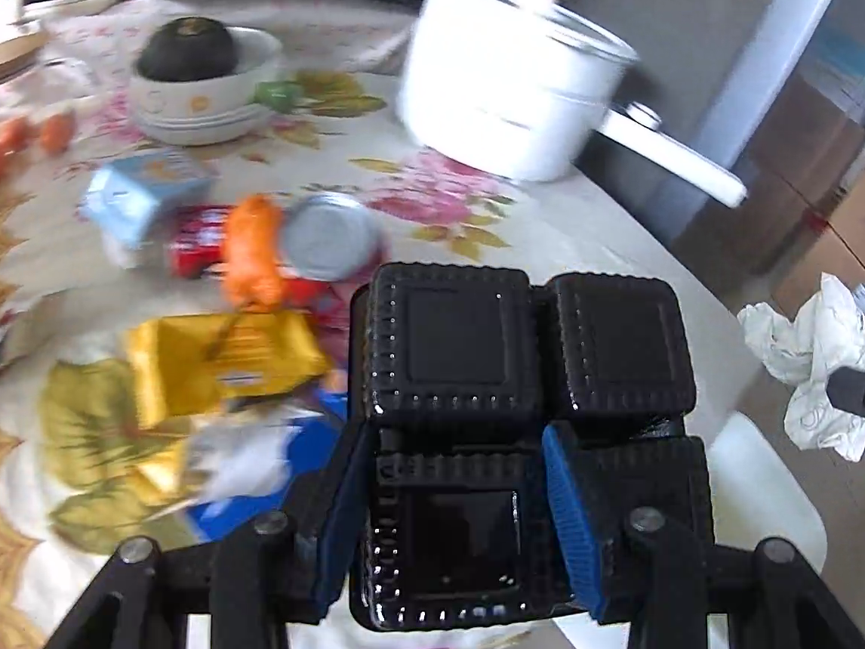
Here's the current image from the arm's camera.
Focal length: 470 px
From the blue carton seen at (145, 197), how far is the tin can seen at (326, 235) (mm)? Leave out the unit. 110
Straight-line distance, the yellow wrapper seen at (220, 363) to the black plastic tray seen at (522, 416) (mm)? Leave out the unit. 185
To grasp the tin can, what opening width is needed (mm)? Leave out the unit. 54
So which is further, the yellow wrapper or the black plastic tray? yellow wrapper
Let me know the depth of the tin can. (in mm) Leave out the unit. 229
